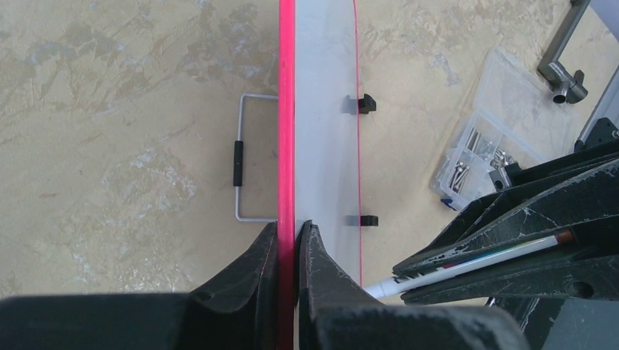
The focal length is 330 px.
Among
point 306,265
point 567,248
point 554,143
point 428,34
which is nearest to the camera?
point 306,265

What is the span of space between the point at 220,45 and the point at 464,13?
1.273 feet

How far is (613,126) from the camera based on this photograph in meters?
0.585

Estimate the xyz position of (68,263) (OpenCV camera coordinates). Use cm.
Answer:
(-24.4, 9.0, 33.0)

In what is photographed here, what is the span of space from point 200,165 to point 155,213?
0.071 metres

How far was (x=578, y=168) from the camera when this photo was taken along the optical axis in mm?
175

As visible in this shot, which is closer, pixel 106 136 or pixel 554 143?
pixel 106 136

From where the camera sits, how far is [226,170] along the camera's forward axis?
0.387 metres

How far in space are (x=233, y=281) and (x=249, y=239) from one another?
0.308 m

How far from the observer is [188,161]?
14.76 inches

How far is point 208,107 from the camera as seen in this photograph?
388mm

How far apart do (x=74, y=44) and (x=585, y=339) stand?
0.815 metres

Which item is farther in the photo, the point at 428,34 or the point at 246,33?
the point at 428,34

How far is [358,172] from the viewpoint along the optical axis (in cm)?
41.7

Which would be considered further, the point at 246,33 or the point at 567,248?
the point at 246,33

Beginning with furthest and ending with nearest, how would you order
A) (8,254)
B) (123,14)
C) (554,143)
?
(554,143) → (123,14) → (8,254)

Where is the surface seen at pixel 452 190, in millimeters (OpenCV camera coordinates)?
(195, 21, 447)

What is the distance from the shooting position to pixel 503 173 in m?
0.205

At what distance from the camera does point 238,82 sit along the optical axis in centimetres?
40.2

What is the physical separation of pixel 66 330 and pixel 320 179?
151mm

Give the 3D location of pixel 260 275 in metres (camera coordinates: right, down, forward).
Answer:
(-0.013, 0.027, 0.089)

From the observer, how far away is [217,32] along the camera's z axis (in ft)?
1.317

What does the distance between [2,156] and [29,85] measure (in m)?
0.077
